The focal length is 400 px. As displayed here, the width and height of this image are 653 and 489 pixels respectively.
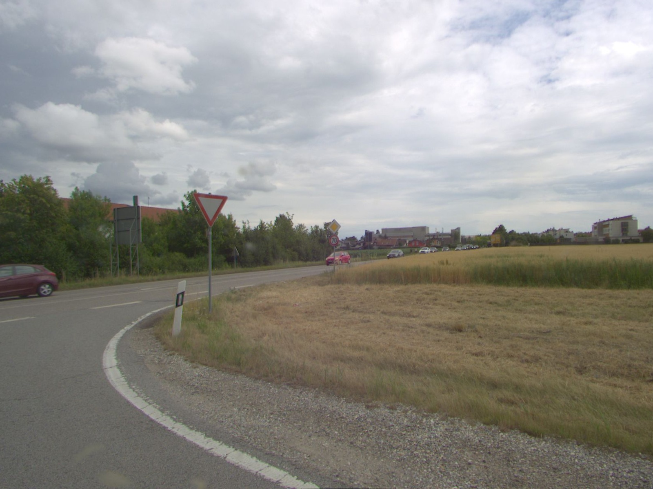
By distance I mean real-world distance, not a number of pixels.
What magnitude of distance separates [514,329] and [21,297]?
62.1 ft

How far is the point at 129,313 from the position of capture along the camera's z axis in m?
10.1

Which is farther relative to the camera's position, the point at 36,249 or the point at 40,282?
the point at 36,249

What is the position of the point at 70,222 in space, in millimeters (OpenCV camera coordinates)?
(-21188, -1720, 34210)

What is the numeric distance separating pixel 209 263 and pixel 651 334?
1567 inches

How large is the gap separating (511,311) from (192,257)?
37020 millimetres

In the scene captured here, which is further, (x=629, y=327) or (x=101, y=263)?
(x=101, y=263)

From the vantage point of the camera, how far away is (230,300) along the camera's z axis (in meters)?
11.9

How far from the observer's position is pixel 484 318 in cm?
889

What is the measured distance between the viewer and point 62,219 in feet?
103

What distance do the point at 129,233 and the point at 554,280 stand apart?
2545 centimetres

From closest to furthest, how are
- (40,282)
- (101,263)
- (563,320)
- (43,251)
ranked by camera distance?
(563,320) → (40,282) → (43,251) → (101,263)

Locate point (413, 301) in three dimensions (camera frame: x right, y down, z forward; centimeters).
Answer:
(255, 162, 1164)

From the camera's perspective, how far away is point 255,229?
169 ft

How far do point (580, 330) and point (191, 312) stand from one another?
7894 millimetres

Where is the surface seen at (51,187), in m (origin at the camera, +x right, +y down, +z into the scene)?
(-20.06, -3.99, 30.31)

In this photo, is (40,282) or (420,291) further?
(40,282)

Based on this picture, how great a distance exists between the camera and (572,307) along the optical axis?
1006 centimetres

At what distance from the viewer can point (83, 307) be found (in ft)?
38.3

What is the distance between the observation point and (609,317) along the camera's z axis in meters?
8.97

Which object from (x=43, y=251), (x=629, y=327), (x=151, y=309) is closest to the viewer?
(x=629, y=327)

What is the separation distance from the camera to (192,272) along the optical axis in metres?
32.9

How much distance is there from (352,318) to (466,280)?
8568 millimetres
